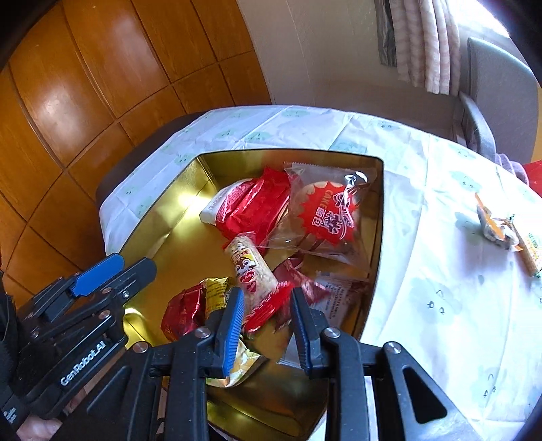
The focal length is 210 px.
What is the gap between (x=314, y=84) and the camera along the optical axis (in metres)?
1.16

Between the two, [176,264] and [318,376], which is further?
[176,264]

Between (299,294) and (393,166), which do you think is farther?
(393,166)

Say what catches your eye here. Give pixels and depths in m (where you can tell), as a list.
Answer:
- clear cake bag (325, 217)
- gold tin (159, 233): 0.277 m
- yellow packet (216, 289): 0.177 m
- small red packet (181, 311): 0.181 m
- white-and-red packet (216, 207): 0.260 m
- table (440, 271): 0.155 m

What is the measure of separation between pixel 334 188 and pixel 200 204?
0.693 ft

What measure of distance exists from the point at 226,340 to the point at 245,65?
1733 millimetres

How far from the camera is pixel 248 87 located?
4.273 ft

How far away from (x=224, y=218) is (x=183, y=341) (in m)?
0.20

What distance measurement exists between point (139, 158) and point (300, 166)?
2.142 ft

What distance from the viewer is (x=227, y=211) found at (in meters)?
0.26

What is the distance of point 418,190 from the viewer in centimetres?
21.6

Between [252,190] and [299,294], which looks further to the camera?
[252,190]

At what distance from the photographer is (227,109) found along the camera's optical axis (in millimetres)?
604

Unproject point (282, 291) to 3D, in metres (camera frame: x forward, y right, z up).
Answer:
(0.142, 0.011, -0.039)

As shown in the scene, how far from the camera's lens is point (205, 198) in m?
0.32

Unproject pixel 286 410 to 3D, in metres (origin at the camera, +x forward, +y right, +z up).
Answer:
(0.126, 0.016, -0.142)

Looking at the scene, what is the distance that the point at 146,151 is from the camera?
62.4cm

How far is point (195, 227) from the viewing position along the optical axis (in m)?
0.28
